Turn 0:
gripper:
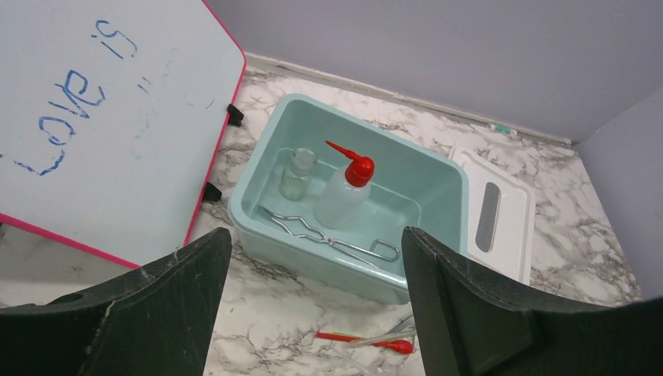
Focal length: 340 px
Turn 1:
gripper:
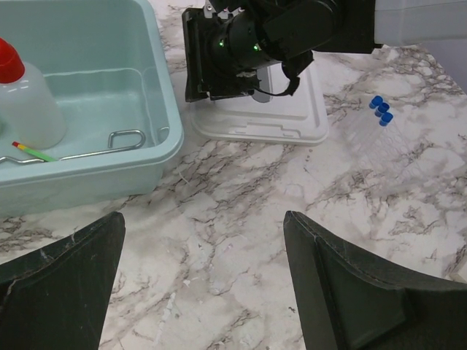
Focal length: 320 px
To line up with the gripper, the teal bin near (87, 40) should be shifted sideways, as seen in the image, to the right.
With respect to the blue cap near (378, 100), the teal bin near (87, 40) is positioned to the left in the frame.
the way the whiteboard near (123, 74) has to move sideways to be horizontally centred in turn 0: right.
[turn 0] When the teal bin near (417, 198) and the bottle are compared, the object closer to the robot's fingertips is the bottle.
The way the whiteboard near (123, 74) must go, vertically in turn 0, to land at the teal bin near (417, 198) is down.
